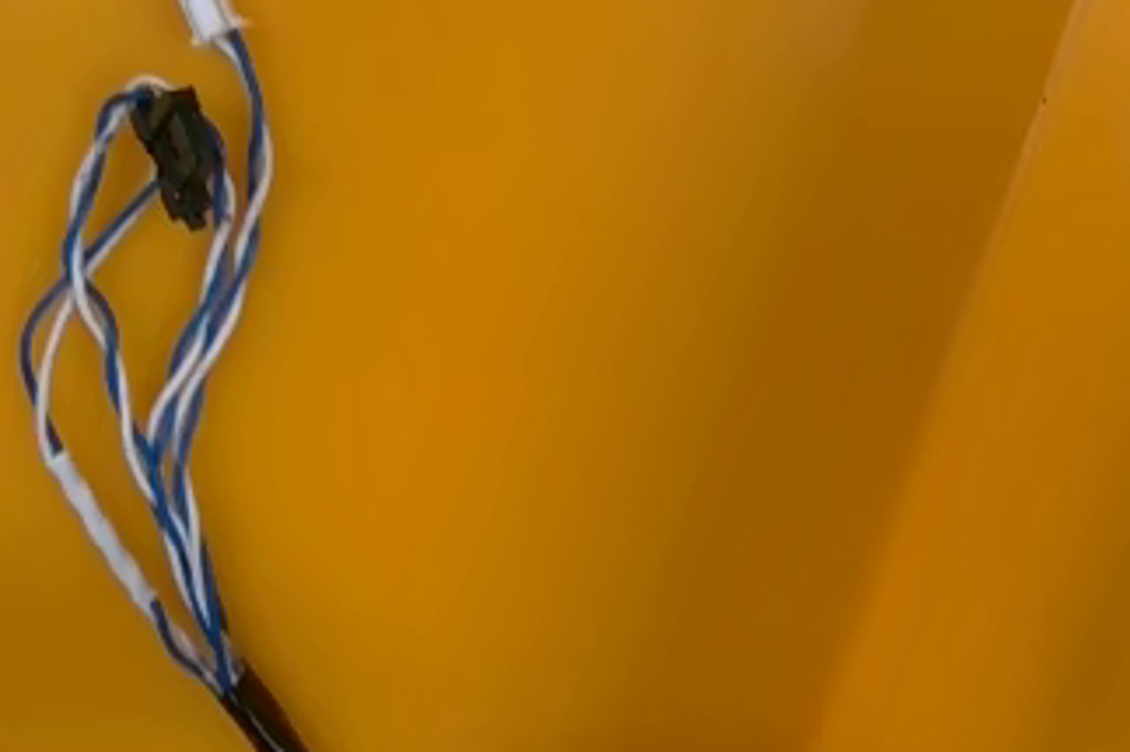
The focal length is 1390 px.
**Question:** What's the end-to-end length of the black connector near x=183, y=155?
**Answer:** 0.014 metres

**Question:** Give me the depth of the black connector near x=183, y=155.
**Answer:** 0.143 metres

